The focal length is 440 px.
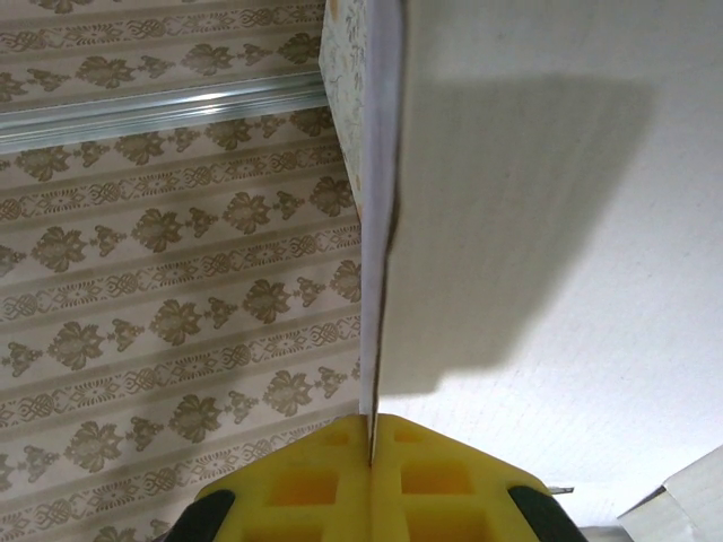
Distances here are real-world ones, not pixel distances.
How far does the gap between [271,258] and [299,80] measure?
0.29m

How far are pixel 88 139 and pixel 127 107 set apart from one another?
0.255 ft

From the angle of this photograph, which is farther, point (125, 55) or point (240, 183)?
point (240, 183)

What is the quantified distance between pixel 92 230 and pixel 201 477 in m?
0.39

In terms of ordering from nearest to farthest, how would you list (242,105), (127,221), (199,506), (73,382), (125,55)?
(199,506)
(125,55)
(73,382)
(127,221)
(242,105)

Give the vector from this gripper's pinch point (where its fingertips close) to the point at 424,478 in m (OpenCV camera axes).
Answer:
(0.009, -0.001, -0.021)

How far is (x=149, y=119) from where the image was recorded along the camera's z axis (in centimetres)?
66.9

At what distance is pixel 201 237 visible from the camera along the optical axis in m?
0.67

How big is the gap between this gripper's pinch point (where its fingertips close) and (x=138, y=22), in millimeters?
607

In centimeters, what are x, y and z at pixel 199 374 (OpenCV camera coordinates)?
(-24.0, 15.0, 63.8)

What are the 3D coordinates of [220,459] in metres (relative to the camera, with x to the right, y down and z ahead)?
(-0.205, 0.268, 0.624)

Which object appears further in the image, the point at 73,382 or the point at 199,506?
the point at 73,382

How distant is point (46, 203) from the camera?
0.64m

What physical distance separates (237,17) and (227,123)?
183 mm

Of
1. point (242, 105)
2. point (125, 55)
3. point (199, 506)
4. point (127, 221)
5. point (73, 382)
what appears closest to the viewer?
point (199, 506)

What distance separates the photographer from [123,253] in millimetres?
646

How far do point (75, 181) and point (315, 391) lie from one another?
0.48 metres

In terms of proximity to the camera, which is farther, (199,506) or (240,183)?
(240,183)

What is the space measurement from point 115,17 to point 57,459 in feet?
1.87

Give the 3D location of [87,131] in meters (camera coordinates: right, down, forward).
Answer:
(-0.415, -0.208, 0.653)

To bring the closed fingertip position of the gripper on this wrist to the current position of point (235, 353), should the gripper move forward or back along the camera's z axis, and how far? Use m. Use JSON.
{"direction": "forward", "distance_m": 0.558}

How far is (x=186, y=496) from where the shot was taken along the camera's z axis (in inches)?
23.94

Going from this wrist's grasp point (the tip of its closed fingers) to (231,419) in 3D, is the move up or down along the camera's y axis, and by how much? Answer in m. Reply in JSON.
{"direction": "down", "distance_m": 0.180}

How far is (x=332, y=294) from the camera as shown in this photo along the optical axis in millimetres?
691

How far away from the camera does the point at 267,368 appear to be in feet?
2.15

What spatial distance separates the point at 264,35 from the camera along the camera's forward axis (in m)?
0.60

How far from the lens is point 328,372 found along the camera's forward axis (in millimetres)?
671
